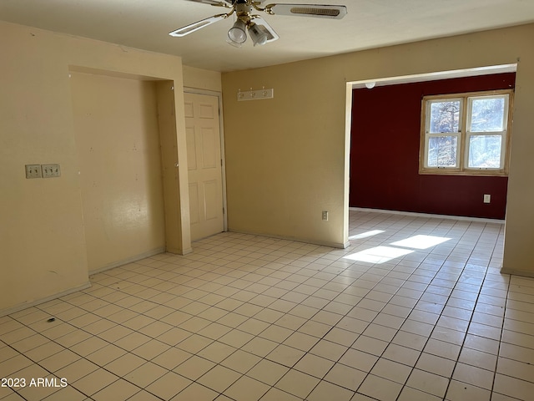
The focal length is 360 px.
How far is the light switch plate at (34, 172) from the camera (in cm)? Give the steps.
Opposite edges: (25, 171), (41, 171)
Real size ≈ 13.8 cm
Size in pixels = 41 - 25 = 16 px
Depth = focal length × real size / size in pixels = 360 × 13.8 / 16 = 310.5 cm
